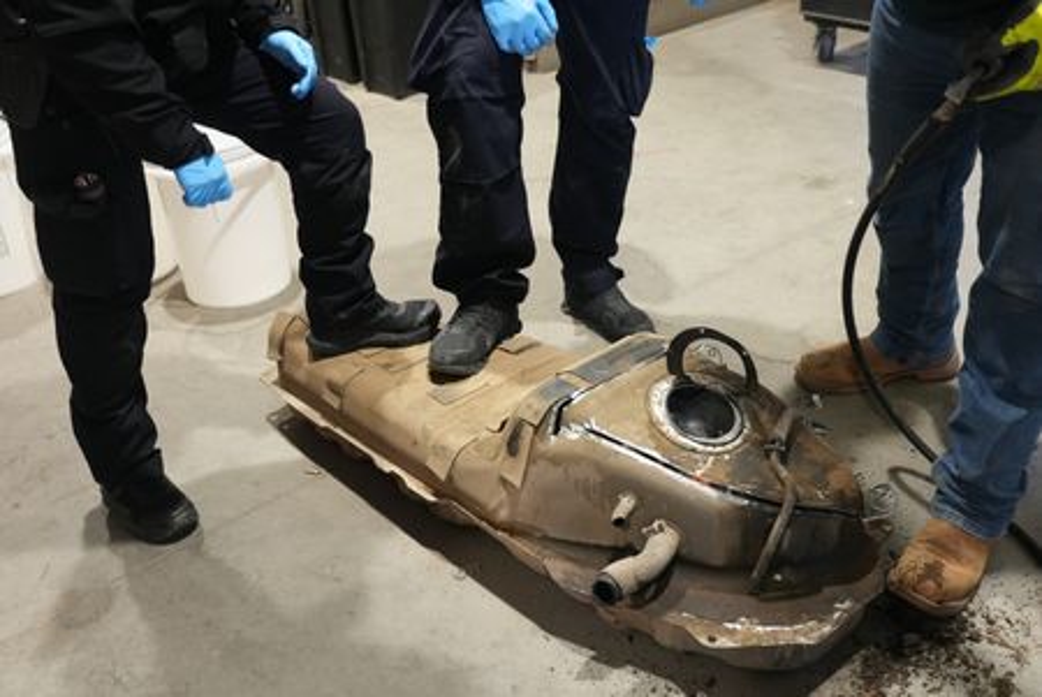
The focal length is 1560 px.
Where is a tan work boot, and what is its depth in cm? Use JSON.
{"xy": [850, 378], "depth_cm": 310.4}
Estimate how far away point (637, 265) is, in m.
3.67
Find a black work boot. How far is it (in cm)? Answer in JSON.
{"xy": [380, 329], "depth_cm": 294.0}
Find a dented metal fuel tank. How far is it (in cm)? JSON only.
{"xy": [624, 482], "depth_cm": 244.7}
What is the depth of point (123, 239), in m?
2.48
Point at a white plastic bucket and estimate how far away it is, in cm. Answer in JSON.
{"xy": [232, 232], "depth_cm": 340.3}
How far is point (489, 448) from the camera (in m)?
2.64
